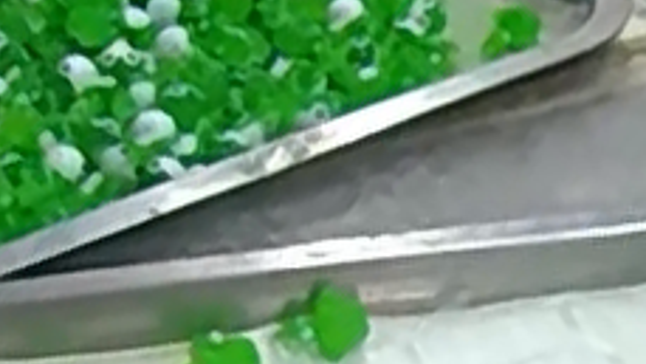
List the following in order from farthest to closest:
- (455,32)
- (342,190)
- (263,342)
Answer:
(455,32)
(342,190)
(263,342)

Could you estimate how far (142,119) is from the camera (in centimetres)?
52.2

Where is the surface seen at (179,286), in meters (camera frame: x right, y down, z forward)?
(-0.043, 0.031, 0.474)

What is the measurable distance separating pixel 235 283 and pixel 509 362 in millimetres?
82

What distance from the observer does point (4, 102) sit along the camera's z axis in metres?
0.545

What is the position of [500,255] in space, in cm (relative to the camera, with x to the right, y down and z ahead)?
(5.2, 2.2, 47.9)

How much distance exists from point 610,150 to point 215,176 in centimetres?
13.4

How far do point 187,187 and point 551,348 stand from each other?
0.124 m

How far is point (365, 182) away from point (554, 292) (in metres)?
0.081

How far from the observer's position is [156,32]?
58.1cm

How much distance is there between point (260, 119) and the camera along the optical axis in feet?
1.763

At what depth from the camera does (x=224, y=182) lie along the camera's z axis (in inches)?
20.00

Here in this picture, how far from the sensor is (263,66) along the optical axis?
0.555 metres

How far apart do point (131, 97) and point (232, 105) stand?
0.121 ft

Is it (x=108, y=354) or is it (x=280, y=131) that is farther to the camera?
(x=280, y=131)

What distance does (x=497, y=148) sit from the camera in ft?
1.798

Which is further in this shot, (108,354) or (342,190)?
(342,190)

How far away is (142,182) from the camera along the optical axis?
516 mm

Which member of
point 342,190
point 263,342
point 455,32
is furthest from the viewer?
point 455,32

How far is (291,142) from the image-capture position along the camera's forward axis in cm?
52.0

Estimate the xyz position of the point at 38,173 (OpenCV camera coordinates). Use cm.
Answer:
(-9.3, -0.3, 51.8)

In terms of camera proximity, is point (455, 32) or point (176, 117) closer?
point (176, 117)

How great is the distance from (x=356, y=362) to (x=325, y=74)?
0.127m
